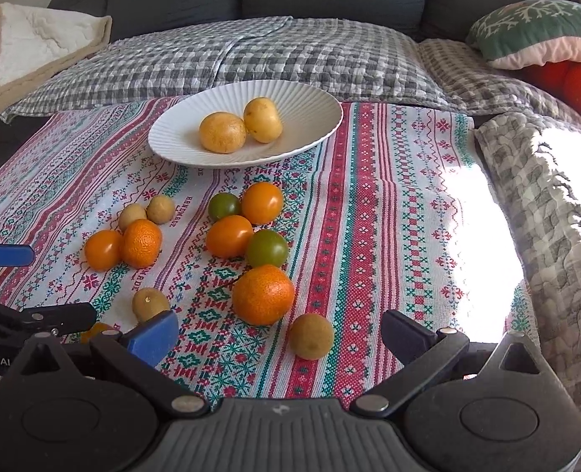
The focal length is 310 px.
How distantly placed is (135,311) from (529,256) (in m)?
0.316

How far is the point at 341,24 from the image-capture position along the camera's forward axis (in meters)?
0.663

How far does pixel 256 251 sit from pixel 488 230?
19.5cm

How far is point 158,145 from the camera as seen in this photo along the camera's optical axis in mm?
287

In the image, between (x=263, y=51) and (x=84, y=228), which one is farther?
(x=263, y=51)

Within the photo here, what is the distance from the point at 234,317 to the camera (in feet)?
0.635

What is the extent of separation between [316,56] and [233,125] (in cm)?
22.6

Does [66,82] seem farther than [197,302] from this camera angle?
Yes

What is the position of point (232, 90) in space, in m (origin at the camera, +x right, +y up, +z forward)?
(-0.076, 0.195, 0.382)

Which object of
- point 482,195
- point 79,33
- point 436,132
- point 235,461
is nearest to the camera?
point 235,461

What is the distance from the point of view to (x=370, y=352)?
17.4 cm

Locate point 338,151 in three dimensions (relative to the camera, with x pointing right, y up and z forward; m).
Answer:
(0.052, 0.089, 0.321)

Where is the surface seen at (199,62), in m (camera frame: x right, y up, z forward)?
(-0.150, 0.291, 0.448)

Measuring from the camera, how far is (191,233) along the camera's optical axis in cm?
25.2

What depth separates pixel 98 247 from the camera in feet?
0.707

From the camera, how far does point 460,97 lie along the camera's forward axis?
36.3cm

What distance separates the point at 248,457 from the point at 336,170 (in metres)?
0.283

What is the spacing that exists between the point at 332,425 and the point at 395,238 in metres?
0.205

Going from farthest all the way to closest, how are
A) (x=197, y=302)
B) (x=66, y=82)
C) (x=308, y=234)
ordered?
(x=66, y=82) > (x=308, y=234) > (x=197, y=302)

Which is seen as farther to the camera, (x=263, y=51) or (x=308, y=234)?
(x=263, y=51)

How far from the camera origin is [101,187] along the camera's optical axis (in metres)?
0.295

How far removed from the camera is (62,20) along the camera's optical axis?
80.6 centimetres
